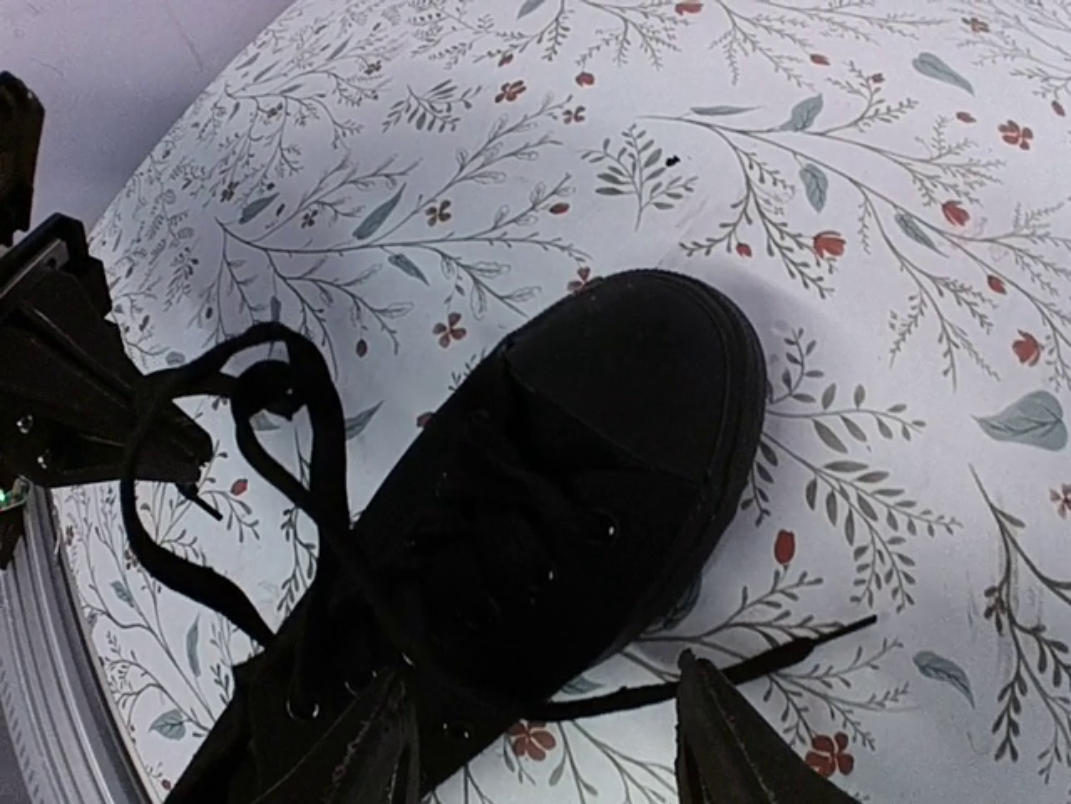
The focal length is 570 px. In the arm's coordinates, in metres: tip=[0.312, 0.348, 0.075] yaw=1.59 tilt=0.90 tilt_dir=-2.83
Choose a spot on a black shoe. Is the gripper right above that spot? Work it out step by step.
Black shoe: pixel (563, 498)
Spot straight below the gripper: (611, 669)
Gap right in the picture ≈ -0.001 m
Gap up in the picture ≈ 0.040 m
Picture right, in the arm's axes = (cos(yaw), sin(yaw)) = (cos(1.59), sin(1.59)) = (-0.019, 1.000)
Picture up, in the arm's axes = (-sin(yaw), cos(yaw)) = (-1.000, -0.019)
Move = gap right × picture right + gap up × picture up = -0.001 × (-0.019, 1.000) + 0.040 × (-1.000, -0.019) = (-0.040, -0.002) m
Goal = tip + move = (0.312, 0.348) + (-0.040, -0.002) = (0.272, 0.346) m
Distance to move = √((-0.040)² + (-0.002)²) = 0.040 m
Lined up (within 0.02 m)? 0.040 ≥ 0.02, so no
